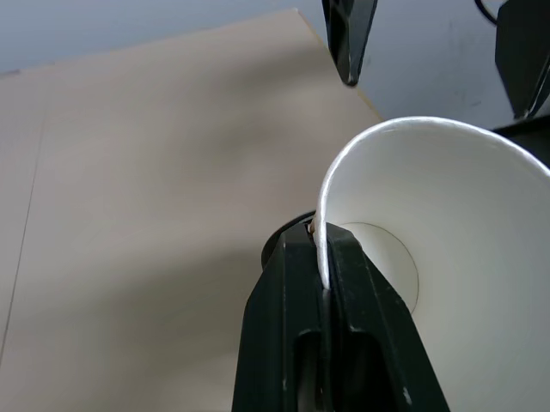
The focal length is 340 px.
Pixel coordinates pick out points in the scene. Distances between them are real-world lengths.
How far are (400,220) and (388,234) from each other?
0.012 metres

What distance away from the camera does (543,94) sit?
10.2 cm

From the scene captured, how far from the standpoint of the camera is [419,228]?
5.28 inches

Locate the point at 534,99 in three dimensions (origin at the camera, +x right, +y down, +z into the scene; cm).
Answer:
(8.1, -3.4, 10.4)

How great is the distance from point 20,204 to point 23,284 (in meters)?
0.103

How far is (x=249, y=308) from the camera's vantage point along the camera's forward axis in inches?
2.42

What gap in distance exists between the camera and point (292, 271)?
0.214 ft

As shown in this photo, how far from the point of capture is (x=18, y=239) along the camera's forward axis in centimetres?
33.4

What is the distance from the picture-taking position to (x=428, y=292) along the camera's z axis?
0.137 m

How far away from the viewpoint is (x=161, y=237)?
0.323 meters

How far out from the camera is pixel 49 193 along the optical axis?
0.367 meters

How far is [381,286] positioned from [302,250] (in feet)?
0.055

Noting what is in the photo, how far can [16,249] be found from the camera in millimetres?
328

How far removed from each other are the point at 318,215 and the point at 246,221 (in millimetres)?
253

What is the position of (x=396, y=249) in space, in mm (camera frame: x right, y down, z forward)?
(53, 18, 147)

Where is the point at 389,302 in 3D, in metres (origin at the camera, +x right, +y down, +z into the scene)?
(0.021, 0.017, 0.061)

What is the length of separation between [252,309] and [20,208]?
0.401m
